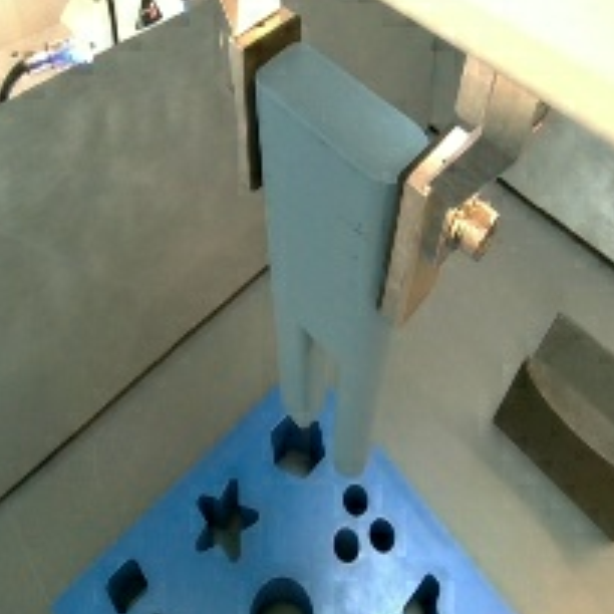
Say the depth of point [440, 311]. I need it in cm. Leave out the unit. 50.0
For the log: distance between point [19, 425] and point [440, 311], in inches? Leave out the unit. 15.9
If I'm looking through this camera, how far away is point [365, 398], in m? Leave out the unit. 0.186
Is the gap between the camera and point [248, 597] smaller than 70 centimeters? Yes
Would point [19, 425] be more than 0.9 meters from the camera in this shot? No
